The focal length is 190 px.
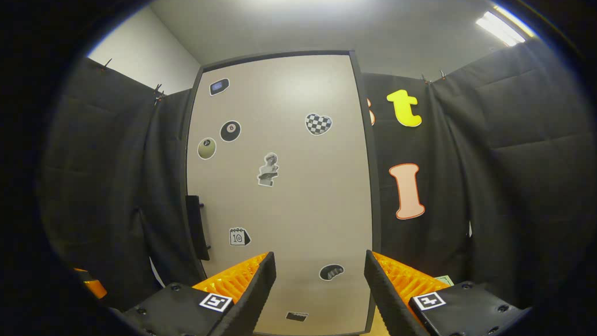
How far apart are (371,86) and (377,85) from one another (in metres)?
0.051

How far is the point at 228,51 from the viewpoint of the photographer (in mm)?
2052

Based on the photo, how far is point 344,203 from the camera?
0.298 m

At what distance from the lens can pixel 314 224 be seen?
301mm

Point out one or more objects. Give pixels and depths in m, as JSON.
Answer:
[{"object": "cabinet door", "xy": [280, 197], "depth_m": 0.314}]

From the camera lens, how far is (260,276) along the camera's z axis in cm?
10.5

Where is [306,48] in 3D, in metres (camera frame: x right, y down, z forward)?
(0.010, -0.322, 0.353)

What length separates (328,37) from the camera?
5.523 ft

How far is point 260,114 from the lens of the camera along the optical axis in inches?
13.37

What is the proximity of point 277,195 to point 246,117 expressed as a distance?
0.594ft

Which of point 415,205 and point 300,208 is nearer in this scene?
point 300,208

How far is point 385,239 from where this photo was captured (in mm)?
865

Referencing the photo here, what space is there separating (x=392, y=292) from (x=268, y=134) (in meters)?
0.319

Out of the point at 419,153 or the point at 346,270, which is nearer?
the point at 346,270

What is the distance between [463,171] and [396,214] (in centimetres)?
45.7

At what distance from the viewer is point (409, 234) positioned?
812 mm

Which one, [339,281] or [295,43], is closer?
[339,281]

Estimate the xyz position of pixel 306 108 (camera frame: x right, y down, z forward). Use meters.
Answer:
(0.014, -0.125, 0.329)
